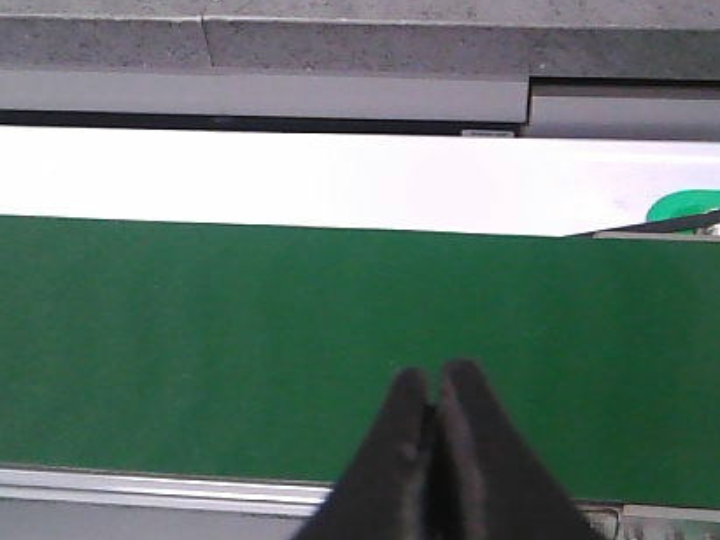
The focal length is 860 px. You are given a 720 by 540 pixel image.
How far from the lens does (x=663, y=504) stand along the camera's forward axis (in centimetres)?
33.0

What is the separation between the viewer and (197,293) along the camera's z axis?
429 mm

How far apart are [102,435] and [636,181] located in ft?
1.221

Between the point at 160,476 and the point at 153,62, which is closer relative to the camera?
the point at 160,476

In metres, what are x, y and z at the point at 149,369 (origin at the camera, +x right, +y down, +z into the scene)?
(-0.093, 0.043, 0.400)

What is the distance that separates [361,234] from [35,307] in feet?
0.525

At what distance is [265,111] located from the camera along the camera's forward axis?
0.638 m

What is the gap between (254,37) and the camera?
1.893 ft

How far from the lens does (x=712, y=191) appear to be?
506mm

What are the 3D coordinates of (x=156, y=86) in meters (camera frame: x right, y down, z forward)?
(-0.147, -0.133, 0.631)

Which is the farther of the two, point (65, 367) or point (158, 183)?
point (158, 183)

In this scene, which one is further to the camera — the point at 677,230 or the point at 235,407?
the point at 677,230

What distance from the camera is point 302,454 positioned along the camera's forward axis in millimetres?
361

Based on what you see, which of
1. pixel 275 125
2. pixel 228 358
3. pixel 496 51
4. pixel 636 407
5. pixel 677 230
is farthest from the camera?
pixel 275 125

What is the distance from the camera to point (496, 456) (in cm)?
8.8

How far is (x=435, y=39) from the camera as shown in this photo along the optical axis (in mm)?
559

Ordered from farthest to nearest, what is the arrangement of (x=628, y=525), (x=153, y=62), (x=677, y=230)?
(x=153, y=62)
(x=677, y=230)
(x=628, y=525)

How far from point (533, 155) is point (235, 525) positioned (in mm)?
318

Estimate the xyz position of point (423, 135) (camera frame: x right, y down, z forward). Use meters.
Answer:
(0.046, -0.099, 0.632)

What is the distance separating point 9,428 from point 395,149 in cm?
31.9

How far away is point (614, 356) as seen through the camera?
1.250ft

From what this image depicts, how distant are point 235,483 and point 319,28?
32.1 cm

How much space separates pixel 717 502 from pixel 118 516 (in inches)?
10.61
